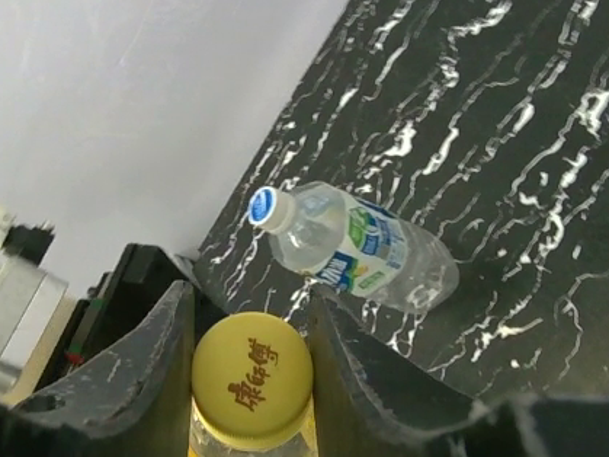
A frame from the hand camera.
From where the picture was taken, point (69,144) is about 73 centimeters away.
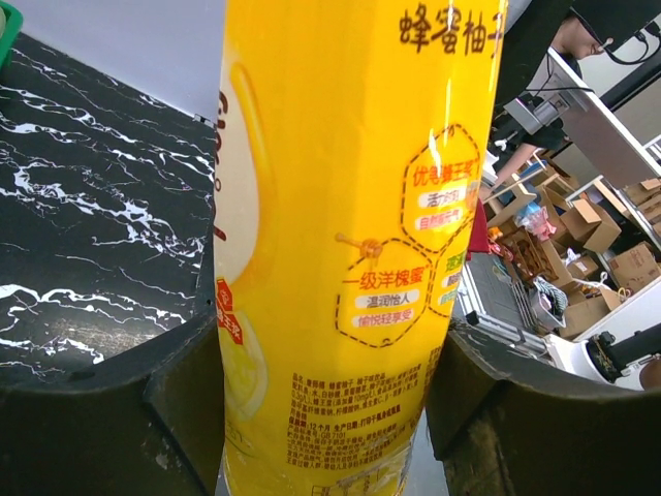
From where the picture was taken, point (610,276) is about 332 centimeters away.
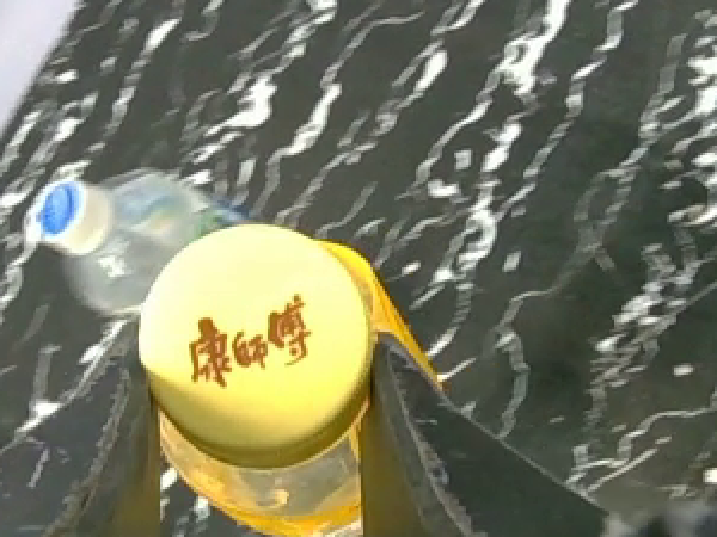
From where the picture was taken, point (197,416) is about 12 centimeters away.
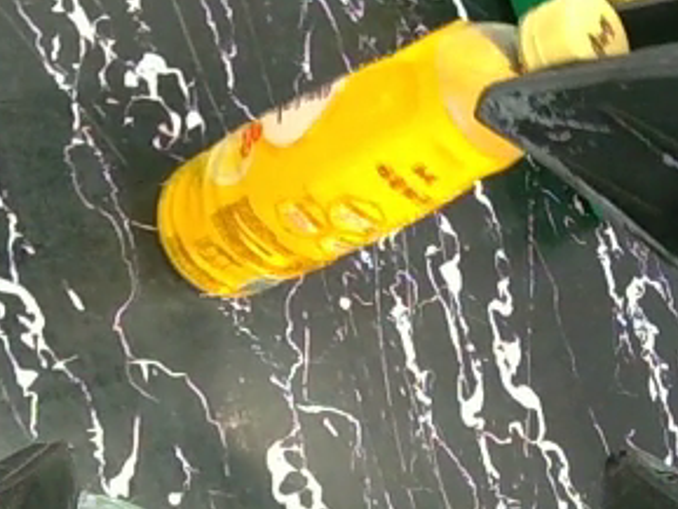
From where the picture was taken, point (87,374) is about 38 centimeters away.
